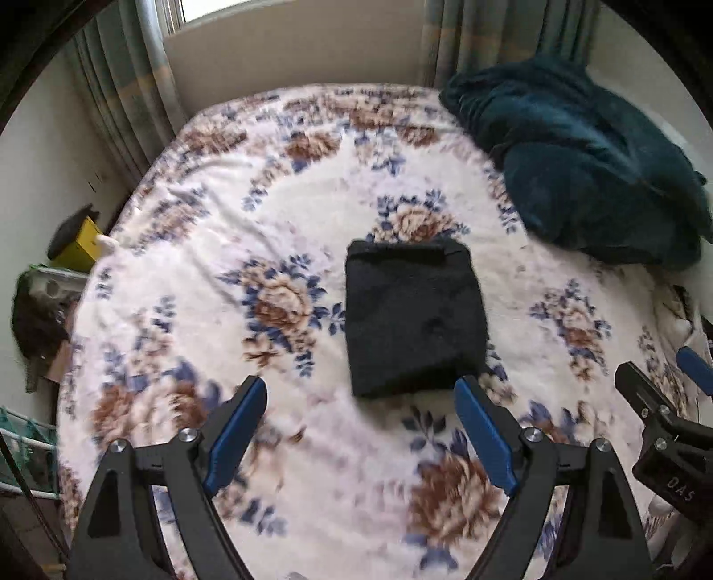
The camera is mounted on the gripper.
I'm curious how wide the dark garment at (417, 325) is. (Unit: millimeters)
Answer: 204
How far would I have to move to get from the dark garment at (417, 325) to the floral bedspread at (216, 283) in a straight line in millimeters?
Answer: 350
